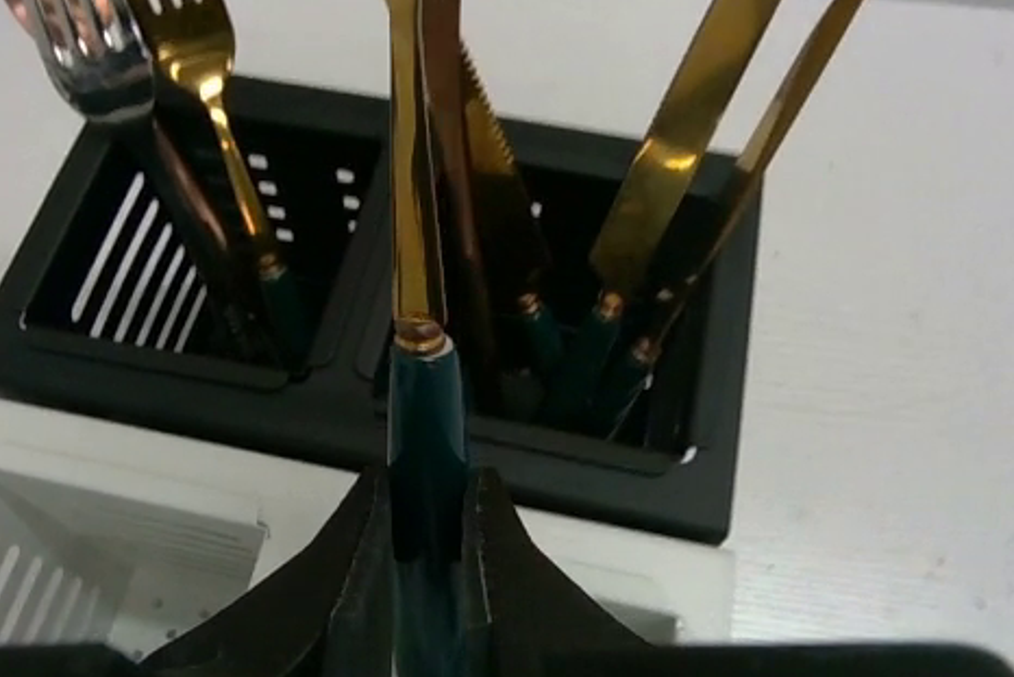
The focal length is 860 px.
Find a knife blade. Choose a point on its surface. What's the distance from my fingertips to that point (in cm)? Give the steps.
Where the fingertips would meet: pixel (435, 490), depth ≈ 14.9 cm
Knife blade: pixel (714, 62), depth ≈ 20.6 cm
Ahead = object depth − fingertip depth = 20.6 − 14.9 = 5.7 cm
Right of the fingertips ≈ 6.5 cm
Down from the fingertips ≈ -9.5 cm
Straight-line distance = √(ahead² + right² + down²) = √(5.7² + 6.5² + (-9.5)²) = 12.8 cm
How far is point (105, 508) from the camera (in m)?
0.202
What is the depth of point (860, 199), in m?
0.379
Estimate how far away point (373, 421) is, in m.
0.199
